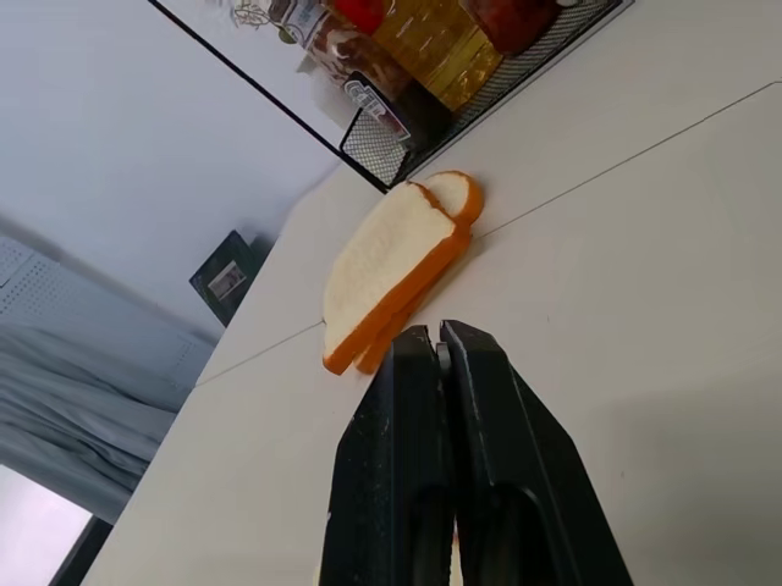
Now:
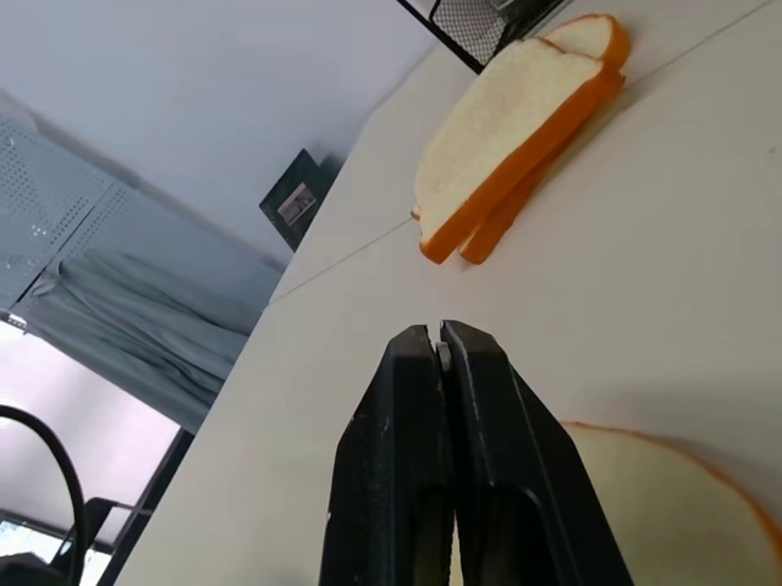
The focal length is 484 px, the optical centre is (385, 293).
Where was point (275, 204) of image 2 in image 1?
[206, 279]
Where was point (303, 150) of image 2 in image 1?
[233, 231]
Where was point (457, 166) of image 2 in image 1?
[354, 289]
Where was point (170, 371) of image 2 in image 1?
[85, 454]
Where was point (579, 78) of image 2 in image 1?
[440, 234]
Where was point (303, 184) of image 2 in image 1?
[234, 262]
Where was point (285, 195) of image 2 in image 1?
[216, 271]
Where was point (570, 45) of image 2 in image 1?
[440, 195]
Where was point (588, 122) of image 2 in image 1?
[452, 262]
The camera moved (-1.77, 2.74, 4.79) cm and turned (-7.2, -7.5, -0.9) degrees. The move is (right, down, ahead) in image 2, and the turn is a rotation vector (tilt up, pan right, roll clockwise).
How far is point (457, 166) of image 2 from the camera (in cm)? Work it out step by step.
In image 1: (354, 289)
Lens distortion: small
Without the rotation = (354, 289) rotated by (7.2, 7.5, 0.9) degrees = (418, 228)
Shift in y = 228 - 166 = 62 px
Pixels from centre = 228 - 293 = -65 px
Depth = (focal length · move down - pixels from centre · move ahead) / shift = (484 · 2.74 - (-65) · 4.79) / 62 = (1326.16 - (-311.35)) / 62 = 1637.51 / 62 = 26.4 cm
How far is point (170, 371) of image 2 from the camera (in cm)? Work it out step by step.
In image 1: (85, 454)
Lens distortion: small
Without the rotation = (85, 454) rotated by (7.2, 7.5, 0.9) degrees = (172, 377)
Shift in y = 377 - 371 = 6 px, too small to triangulate
Depth ≈ 137.5 cm
